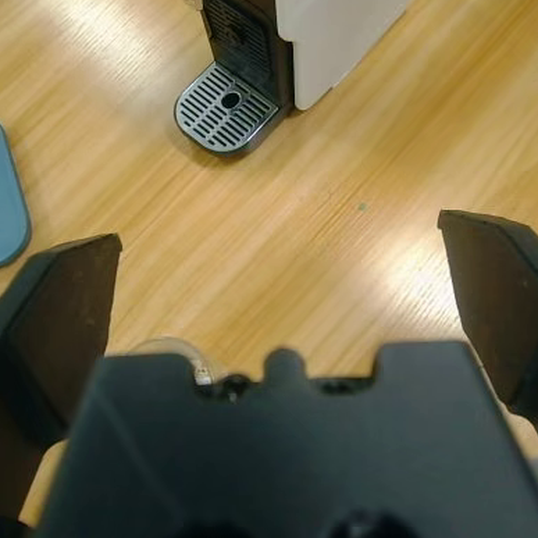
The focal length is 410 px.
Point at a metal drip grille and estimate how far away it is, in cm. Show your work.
Location: (221, 111)
Opposite edges: (199, 143), (244, 83)
Size in pixels = sqrt((244 - 199)**2 + (143 - 83)**2) = 75 px
True size ~ 7.4 cm
Depth = focal length * true size / size in pixels = 410 * 7.4 / 75 = 40.5 cm
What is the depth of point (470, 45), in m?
0.42
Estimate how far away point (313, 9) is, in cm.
29.4
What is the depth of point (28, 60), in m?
0.44
